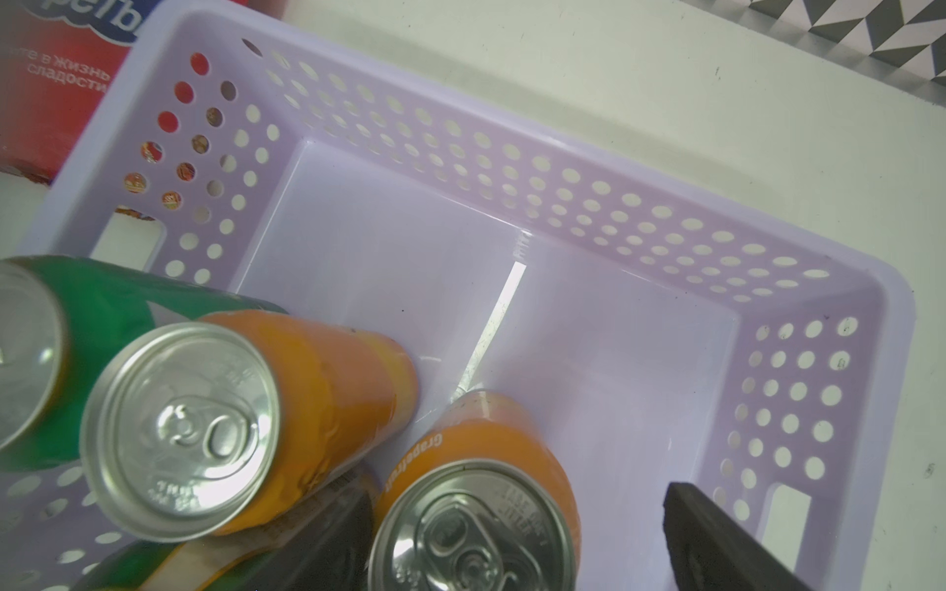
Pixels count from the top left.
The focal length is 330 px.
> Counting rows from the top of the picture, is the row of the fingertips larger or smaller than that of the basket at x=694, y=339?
Larger.
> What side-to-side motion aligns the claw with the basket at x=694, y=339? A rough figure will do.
13 centimeters to the right.
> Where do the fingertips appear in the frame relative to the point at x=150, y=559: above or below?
Above.
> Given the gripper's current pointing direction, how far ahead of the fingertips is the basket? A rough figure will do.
About 12 centimeters.
